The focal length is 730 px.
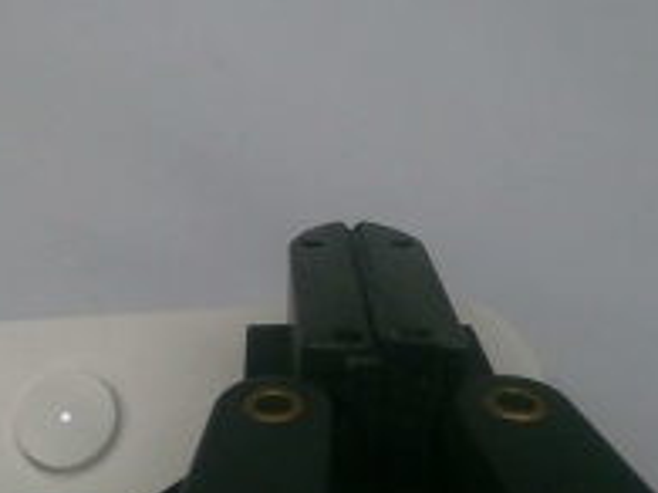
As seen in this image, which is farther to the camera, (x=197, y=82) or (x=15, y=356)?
(x=197, y=82)

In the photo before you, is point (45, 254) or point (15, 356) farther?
point (45, 254)

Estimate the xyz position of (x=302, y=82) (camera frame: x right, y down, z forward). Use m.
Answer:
(-0.007, -0.040, 0.178)

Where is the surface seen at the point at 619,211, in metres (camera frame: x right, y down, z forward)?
(0.066, -0.008, 0.174)

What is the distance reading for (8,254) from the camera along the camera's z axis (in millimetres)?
147

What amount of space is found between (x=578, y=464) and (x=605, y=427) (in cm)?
9.1

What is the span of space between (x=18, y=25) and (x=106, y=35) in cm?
2.2

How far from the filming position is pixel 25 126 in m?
0.161

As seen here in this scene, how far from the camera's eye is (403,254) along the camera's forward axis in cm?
9.8

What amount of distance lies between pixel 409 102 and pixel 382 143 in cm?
1.4

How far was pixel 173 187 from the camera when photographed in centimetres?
16.0

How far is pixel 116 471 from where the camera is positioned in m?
0.102

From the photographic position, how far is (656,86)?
0.631 feet

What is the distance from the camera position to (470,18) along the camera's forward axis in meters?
0.195

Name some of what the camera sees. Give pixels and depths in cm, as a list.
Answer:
- round buttons [69,423]: 10.3 cm

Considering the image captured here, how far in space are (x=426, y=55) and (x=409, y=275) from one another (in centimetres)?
10.9

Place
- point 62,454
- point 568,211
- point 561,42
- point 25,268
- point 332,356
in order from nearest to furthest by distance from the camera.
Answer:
point 332,356, point 62,454, point 25,268, point 568,211, point 561,42

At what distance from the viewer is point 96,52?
6.84 inches
